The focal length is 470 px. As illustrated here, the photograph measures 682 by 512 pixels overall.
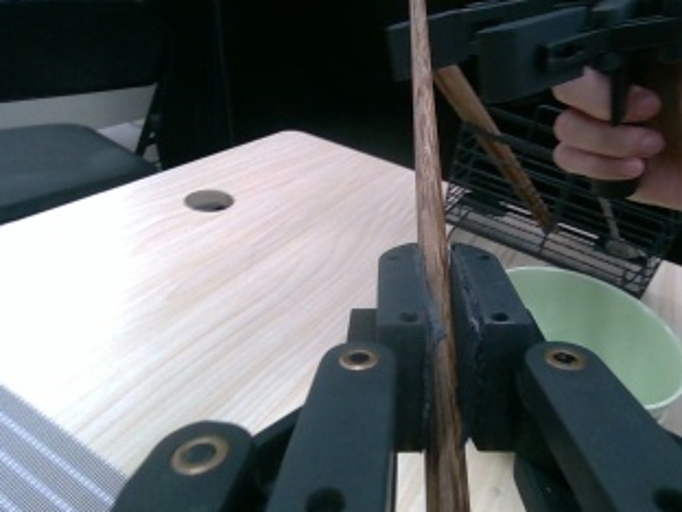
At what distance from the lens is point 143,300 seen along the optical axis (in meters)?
0.373

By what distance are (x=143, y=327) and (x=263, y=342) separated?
8.5cm

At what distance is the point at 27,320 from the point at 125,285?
66 millimetres

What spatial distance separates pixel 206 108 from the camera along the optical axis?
1.529m

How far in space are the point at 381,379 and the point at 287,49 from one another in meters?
1.441

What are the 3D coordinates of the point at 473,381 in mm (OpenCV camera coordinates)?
(21, 20, 75)

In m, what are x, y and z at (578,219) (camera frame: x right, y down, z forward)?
(0.258, -0.039, 0.491)

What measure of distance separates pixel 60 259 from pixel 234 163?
0.250 metres

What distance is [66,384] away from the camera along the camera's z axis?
11.97 inches

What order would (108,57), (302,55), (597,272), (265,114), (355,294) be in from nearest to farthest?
(355,294)
(597,272)
(108,57)
(302,55)
(265,114)

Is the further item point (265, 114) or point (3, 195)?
point (265, 114)

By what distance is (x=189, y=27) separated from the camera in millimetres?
1370

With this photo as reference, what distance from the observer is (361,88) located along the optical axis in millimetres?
1295

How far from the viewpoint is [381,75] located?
1.249m

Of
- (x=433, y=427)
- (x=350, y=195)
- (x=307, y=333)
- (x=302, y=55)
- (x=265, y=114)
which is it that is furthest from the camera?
(x=265, y=114)

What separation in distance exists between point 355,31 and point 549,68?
120.8 cm

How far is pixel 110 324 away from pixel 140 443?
0.106 metres

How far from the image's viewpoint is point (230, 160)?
1.983ft

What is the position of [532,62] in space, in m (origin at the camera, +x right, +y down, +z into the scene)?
(0.063, -0.064, 0.149)

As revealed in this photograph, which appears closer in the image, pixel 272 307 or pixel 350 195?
pixel 272 307

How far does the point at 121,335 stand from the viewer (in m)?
0.341

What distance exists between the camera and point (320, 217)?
51.1 centimetres

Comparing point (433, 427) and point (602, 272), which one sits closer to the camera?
point (433, 427)
